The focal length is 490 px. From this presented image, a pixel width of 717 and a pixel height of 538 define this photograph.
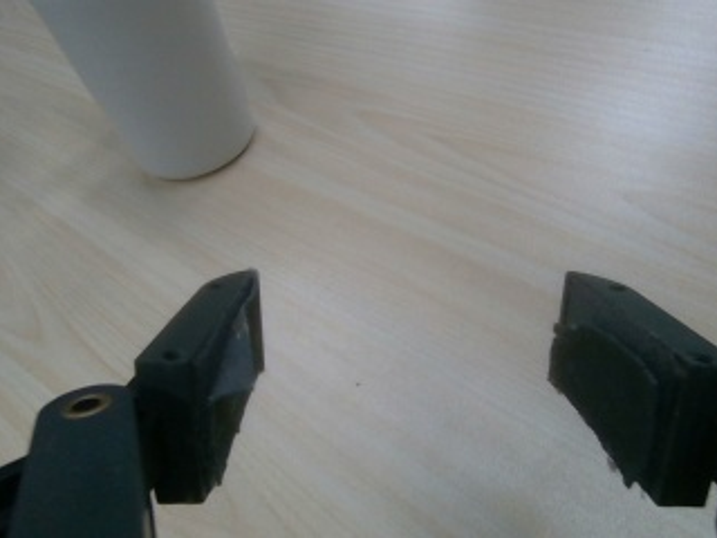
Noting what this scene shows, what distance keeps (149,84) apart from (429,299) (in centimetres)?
15.7

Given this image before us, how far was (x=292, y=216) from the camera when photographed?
233 mm

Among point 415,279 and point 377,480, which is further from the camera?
point 415,279

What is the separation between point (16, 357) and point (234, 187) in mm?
123

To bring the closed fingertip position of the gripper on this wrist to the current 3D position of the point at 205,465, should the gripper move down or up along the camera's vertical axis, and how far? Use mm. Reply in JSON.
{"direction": "down", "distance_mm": 22}

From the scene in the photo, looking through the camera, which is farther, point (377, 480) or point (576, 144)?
point (576, 144)

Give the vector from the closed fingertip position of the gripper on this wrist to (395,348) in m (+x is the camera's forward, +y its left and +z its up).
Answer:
(0.067, -0.004, -0.023)

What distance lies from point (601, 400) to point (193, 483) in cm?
6.8

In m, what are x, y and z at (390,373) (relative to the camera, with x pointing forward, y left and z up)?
(0.174, -0.012, -0.037)

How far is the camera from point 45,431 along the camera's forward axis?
0.060 metres

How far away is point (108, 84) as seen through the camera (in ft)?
0.718

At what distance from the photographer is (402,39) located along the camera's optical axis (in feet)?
1.064

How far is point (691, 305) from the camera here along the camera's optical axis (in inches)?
6.68

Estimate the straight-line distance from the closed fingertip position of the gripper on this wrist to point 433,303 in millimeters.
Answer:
79

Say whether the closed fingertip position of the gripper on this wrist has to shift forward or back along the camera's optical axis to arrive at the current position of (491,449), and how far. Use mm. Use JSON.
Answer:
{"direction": "forward", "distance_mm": 40}

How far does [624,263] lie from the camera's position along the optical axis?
18.5 cm

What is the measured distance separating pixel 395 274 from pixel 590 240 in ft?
0.261

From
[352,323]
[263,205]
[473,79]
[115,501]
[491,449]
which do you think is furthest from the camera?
[473,79]

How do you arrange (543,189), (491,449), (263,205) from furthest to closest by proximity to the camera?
(263,205)
(543,189)
(491,449)

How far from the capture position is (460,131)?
0.252 metres

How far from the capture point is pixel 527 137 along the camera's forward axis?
0.240 m

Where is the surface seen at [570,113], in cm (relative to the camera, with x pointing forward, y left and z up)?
(24.7, -10.9, 8.0)

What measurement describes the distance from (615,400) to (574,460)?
0.079 m

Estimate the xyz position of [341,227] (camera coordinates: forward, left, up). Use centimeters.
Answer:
(22.3, 0.7, 1.9)

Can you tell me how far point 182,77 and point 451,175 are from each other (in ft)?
0.433

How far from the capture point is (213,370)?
0.241 feet

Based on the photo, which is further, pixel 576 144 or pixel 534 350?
pixel 576 144
